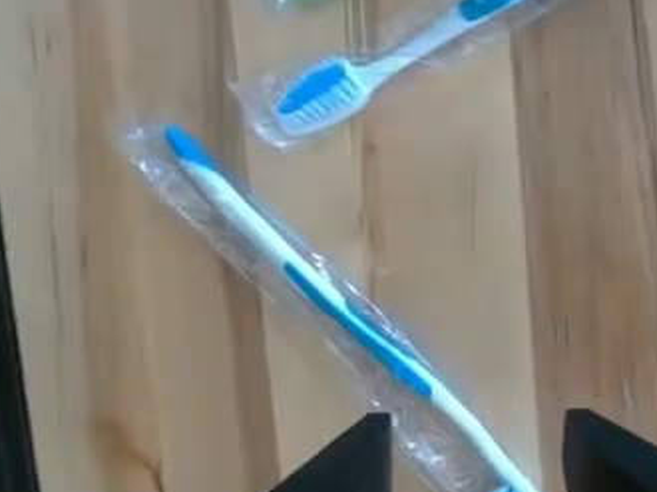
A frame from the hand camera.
**Question:** how far is the blue-and-white toothbrush at pixel [363, 333] away from the gripper tips
No need to be exact.
**Answer:** 9 cm

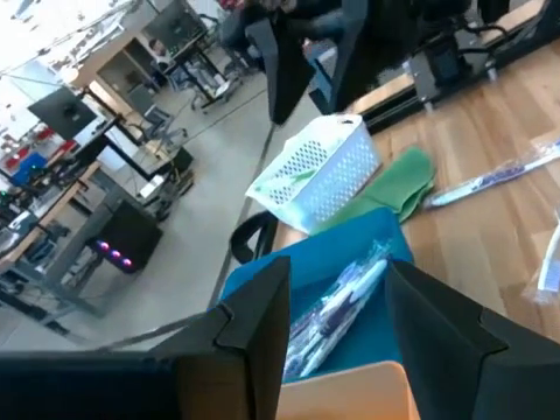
**Question:** how far is the blue tray at pixel [370, 331] away from the gripper tips
No need to be exact.
**Answer:** 32 cm

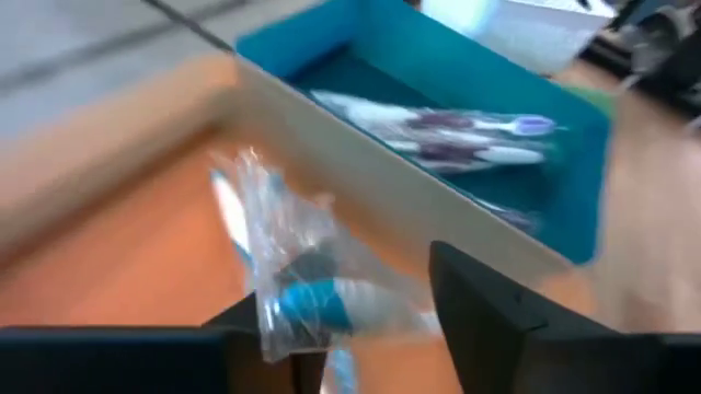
**Question:** how far is the blue handle at pixel [312, 304] away from the gripper tips
No need to be exact.
**Answer:** 4 cm

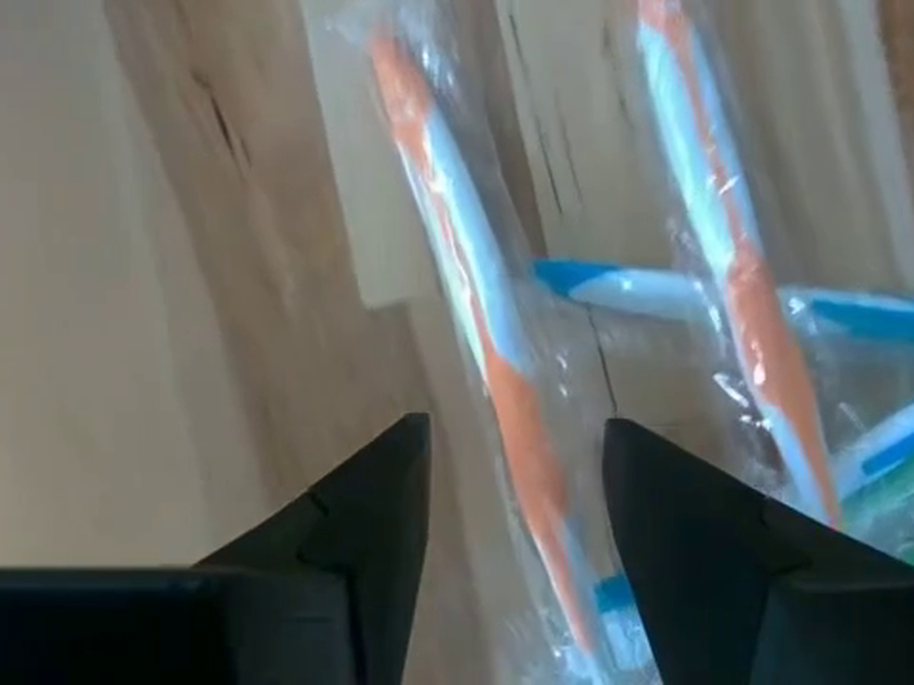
**Question:** how far is the orange toothbrush at pixel [484, 362] away from the gripper tips
No need to be exact.
**Answer:** 4 cm

